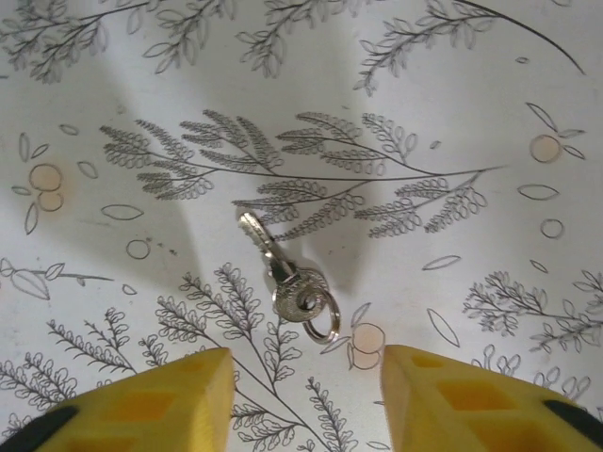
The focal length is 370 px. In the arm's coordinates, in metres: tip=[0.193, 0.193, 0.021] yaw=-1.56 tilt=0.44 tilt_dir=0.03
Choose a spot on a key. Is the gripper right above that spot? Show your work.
Key: at (286, 278)
Where the gripper would land: (308, 352)
Offset right in the image ~ -0.006 m
Offset up in the image ~ 0.021 m
Image right, in the arm's axes = (cos(yaw), sin(yaw)) = (cos(-1.56), sin(-1.56)) = (0.011, -1.000)
Image up, in the arm's axes = (-sin(yaw), cos(yaw)) = (1.000, 0.011)
Move = offset right * image right + offset up * image up = -0.006 * (0.011, -1.000) + 0.021 * (1.000, 0.011) = (0.021, 0.006) m
New position = tip + move = (0.193, 0.193) + (0.021, 0.006) = (0.214, 0.199) m
Distance to move = sqrt(0.021**2 + 0.006**2) = 0.022 m
Lined up (within 0.02 m)? 0.022 >= 0.02, so no
